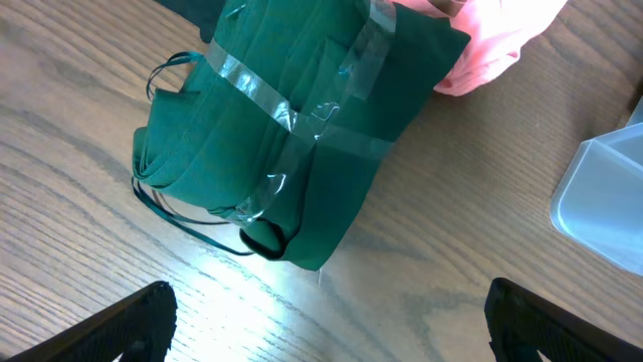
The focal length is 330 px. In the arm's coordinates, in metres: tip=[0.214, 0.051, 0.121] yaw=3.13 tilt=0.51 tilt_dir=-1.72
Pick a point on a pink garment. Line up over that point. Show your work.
Pink garment: at (500, 23)
Going straight down, the gripper lands at: (310, 246)
Error right in the image ≈ 0.123 m
Error up in the image ≈ 0.143 m
Image right, in the arm's axes = (cos(yaw), sin(yaw)) = (cos(3.13), sin(3.13)) = (-1.000, 0.012)
Image up, in the arm's axes = (-sin(yaw), cos(yaw)) = (-0.012, -1.000)
Move = error right * image right + error up * image up = 0.123 * (-1.000, 0.012) + 0.143 * (-0.012, -1.000) = (-0.125, -0.142) m
Target = tip + move = (0.214, 0.051) + (-0.125, -0.142) = (0.089, -0.091) m
Distance to move = sqrt((-0.125)^2 + (-0.142)^2) = 0.189 m
Lined up already (within 0.02 m)? 0.189 >= 0.02, so no
